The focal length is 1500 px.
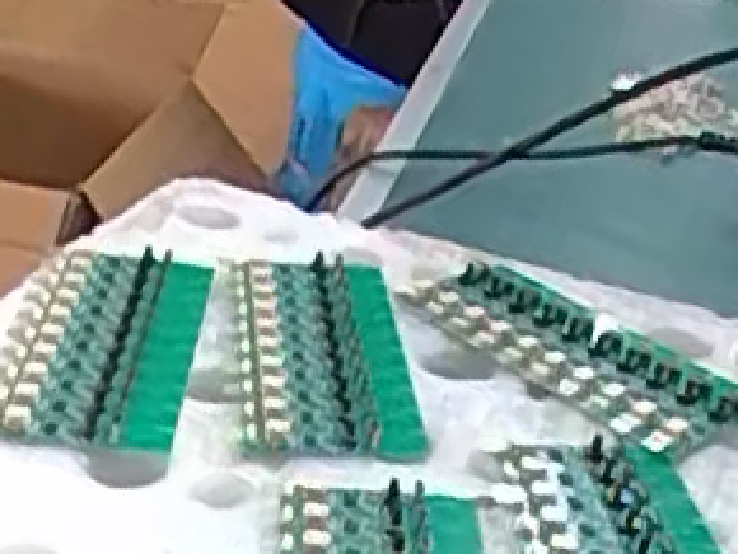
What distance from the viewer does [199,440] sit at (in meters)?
0.502

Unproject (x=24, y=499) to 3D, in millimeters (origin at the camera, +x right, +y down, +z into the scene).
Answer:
(-108, 70, 467)

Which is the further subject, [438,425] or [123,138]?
[123,138]

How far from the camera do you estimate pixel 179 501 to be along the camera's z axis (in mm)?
473

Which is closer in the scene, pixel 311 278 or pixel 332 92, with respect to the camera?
pixel 311 278

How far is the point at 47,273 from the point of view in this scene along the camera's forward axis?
0.583 m

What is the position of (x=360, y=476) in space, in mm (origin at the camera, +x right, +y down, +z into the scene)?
(-3, 65, 491)

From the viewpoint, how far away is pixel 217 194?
67.7 cm

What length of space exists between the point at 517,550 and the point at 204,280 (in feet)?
0.655

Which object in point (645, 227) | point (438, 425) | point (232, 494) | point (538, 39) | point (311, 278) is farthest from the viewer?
point (538, 39)

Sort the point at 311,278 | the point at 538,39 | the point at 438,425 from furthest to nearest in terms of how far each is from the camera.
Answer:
the point at 538,39, the point at 311,278, the point at 438,425

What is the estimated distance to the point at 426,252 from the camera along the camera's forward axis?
0.646 m

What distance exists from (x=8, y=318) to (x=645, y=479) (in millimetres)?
238

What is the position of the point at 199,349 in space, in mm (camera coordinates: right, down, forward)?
(-63, 27, 556)

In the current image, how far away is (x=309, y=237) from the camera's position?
649mm

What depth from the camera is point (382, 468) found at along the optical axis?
49.1cm

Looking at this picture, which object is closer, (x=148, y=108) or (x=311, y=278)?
(x=311, y=278)

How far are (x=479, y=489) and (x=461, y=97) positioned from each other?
21.57 inches

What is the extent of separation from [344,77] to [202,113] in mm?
213

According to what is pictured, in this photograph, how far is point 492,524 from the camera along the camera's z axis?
475mm

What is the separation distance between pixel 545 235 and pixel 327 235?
0.559 feet

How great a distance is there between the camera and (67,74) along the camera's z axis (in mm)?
2034

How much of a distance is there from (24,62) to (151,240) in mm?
1525
